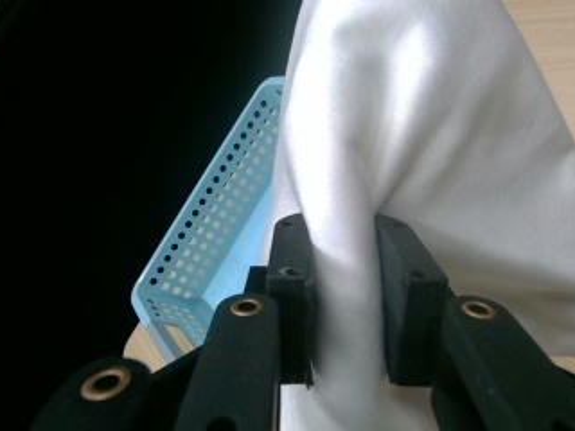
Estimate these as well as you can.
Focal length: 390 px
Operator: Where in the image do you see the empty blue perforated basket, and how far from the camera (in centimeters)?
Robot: column 216, row 223, 47.0 cm
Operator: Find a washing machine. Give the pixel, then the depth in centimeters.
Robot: Not in the image.
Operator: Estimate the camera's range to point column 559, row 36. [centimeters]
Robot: 33.0
